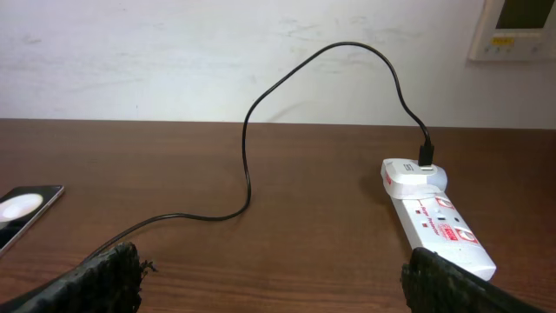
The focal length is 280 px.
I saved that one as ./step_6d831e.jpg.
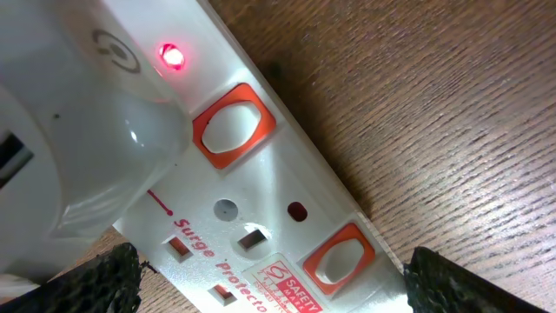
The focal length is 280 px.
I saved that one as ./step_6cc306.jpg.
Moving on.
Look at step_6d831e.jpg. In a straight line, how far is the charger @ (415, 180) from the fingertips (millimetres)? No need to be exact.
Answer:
approx. 298 millimeters
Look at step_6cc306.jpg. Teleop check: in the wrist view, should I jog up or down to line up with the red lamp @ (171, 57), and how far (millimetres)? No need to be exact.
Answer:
64 millimeters up
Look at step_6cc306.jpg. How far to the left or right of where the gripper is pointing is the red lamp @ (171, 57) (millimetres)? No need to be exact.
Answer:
26 millimeters left
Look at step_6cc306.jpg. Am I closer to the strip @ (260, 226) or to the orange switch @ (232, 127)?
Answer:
the strip
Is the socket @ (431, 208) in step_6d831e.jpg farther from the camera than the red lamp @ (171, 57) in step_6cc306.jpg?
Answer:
yes
